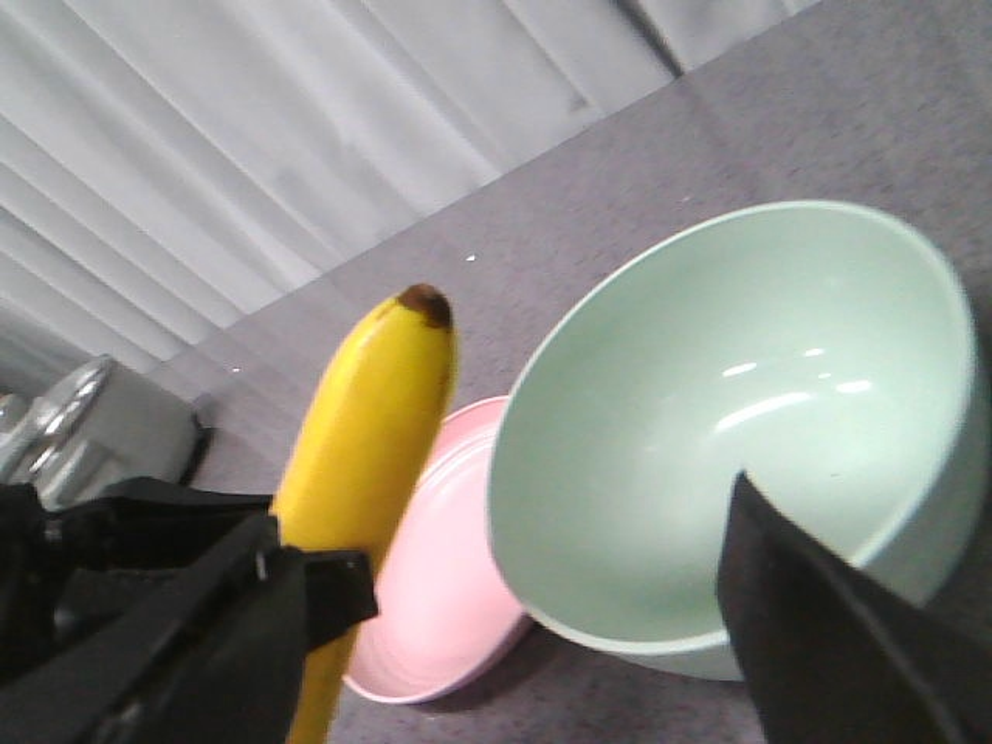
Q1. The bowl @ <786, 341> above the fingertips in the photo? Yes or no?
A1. Yes.

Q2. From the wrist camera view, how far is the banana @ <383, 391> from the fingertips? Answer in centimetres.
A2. 10.6 cm.

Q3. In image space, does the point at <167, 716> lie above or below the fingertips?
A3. Below.

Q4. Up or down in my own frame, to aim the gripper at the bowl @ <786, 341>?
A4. Down.

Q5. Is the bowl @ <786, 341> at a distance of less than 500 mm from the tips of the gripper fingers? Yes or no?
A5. Yes.

